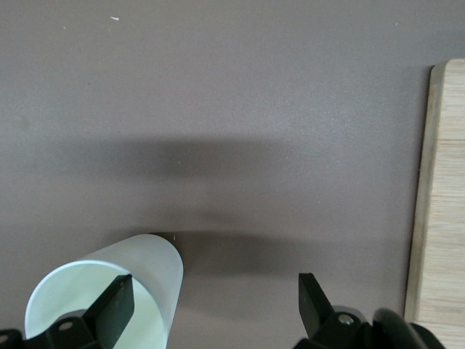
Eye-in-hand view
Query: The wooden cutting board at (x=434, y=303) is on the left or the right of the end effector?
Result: right
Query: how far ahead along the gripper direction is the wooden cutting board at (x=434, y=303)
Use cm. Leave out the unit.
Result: 3.1
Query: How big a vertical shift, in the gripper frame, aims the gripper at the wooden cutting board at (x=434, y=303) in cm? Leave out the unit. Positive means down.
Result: +3.6
